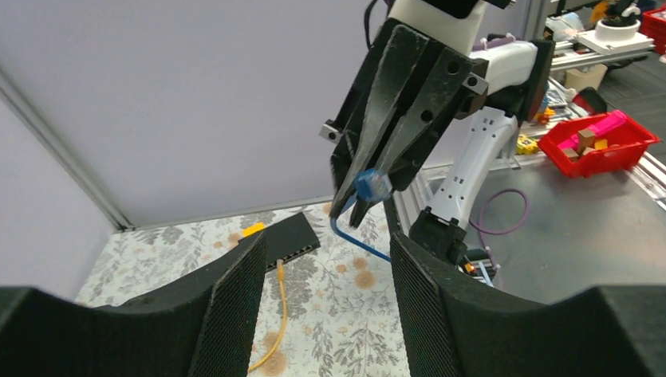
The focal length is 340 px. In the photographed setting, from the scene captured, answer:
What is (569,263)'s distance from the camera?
24.12 inches

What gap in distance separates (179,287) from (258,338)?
0.586 meters

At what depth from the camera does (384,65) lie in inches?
8.17

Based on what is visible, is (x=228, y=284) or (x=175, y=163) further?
(x=175, y=163)

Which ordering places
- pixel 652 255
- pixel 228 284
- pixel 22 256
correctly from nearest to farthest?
pixel 228 284
pixel 652 255
pixel 22 256

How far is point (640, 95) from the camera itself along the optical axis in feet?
7.539

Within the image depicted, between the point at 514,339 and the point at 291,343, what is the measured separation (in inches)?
23.78

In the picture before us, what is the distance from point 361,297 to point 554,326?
620mm

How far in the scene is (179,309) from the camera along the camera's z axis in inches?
2.56

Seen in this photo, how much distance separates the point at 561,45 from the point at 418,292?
1.430 meters

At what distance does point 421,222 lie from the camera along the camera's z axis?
0.558 m

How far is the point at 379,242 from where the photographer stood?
725 mm

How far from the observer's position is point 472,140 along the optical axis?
548 millimetres

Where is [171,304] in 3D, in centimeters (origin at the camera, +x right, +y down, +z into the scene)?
(-3.2, 2.3, 6.8)

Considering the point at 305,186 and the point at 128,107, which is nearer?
the point at 128,107

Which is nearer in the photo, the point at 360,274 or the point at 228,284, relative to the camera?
the point at 228,284

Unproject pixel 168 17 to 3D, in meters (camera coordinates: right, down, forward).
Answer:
(-0.302, -0.314, 0.629)

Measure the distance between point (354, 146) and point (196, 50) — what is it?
0.576 m

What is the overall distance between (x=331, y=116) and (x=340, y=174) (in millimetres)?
574

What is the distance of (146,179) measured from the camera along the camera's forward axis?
2.811ft

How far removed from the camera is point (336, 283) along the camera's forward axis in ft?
2.193

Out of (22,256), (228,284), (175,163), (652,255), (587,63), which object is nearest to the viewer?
(228,284)

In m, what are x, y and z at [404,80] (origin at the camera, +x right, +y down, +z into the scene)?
(0.043, -0.065, 0.207)
